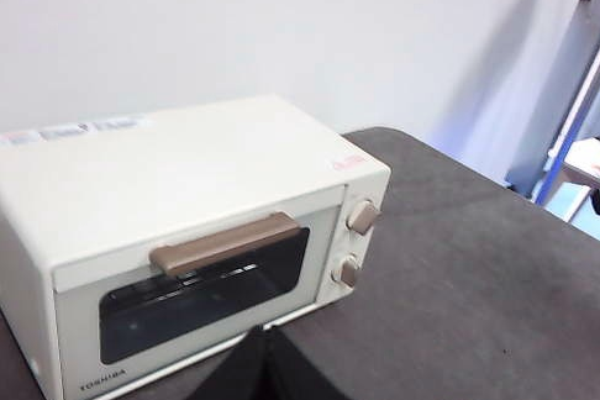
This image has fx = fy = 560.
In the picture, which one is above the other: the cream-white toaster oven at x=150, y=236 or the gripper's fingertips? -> In the picture, the cream-white toaster oven at x=150, y=236 is above the gripper's fingertips.
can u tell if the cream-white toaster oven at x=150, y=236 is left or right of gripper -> left
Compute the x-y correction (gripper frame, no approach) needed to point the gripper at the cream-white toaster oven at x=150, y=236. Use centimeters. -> Move 9.0 centimeters to the left and 8.5 centimeters down.
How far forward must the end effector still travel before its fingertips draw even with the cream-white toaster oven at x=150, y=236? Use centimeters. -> Looks like 30.1 centimeters.
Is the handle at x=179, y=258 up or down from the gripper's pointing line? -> For pointing at the handle at x=179, y=258, the required vertical shift in the tool frame is down.
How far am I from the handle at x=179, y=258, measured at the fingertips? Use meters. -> 0.321 meters, roughly.
